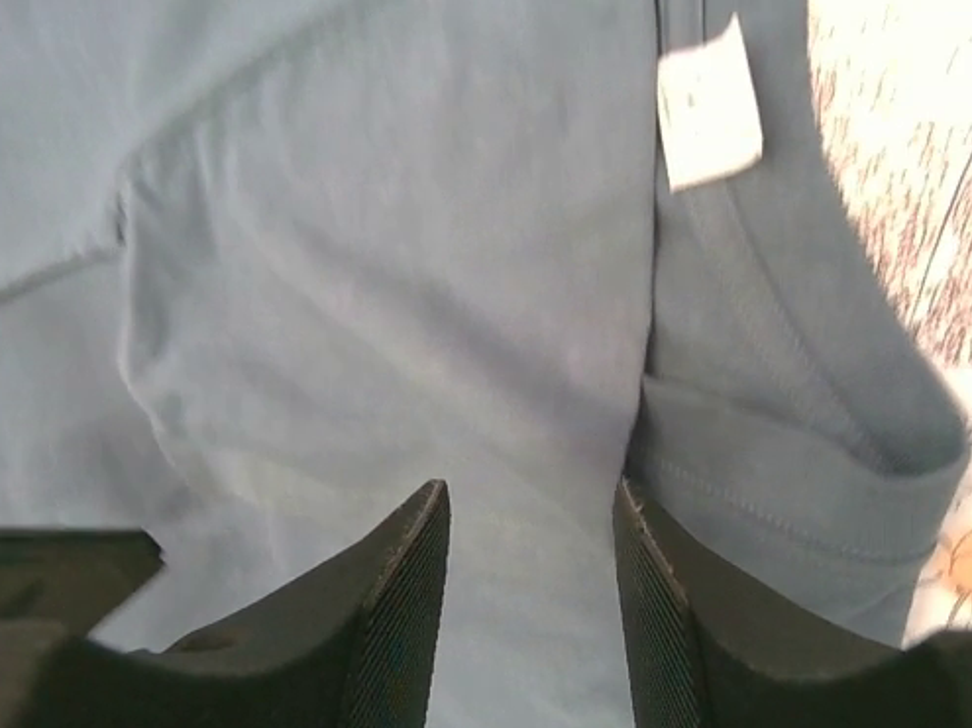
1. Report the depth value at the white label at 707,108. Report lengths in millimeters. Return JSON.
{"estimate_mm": 172}
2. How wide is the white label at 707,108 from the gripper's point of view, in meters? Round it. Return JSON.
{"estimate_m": 0.02}
